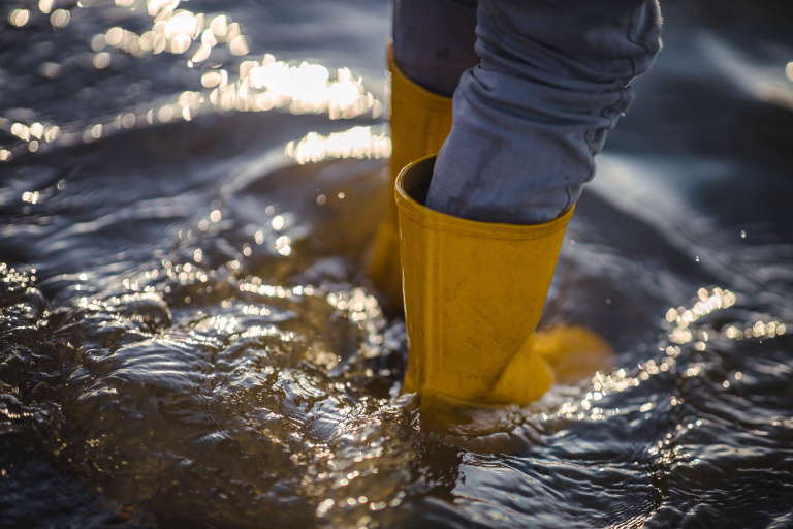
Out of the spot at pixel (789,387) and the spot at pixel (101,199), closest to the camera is the spot at pixel (789,387).
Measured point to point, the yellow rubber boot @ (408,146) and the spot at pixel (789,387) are 339 millimetres apart.
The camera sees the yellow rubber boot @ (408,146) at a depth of 679 millimetres.
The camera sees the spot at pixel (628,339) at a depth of 738 millimetres.
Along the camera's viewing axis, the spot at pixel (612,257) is 817 millimetres out.
